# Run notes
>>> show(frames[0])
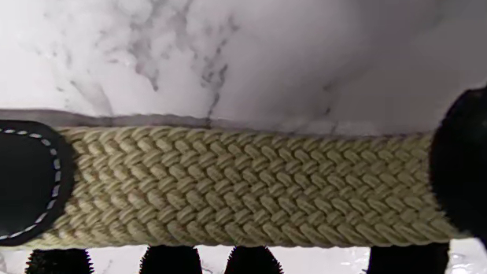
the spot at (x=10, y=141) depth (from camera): 11 centimetres.
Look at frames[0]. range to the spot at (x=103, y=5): 9 centimetres.
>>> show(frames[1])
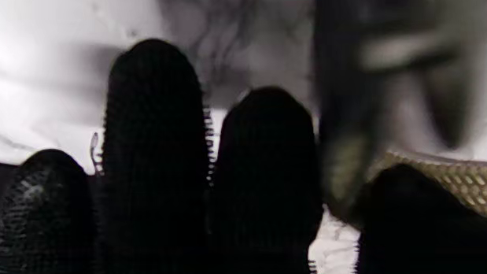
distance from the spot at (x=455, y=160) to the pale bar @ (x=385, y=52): 8 centimetres.
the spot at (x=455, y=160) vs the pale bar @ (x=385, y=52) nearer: The pale bar @ (x=385, y=52).
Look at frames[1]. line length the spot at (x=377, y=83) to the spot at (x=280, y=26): 3 centimetres.
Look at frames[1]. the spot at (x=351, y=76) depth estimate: 10 centimetres.
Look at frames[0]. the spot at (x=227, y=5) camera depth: 9 centimetres.
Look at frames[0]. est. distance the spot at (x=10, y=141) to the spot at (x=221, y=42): 6 centimetres.
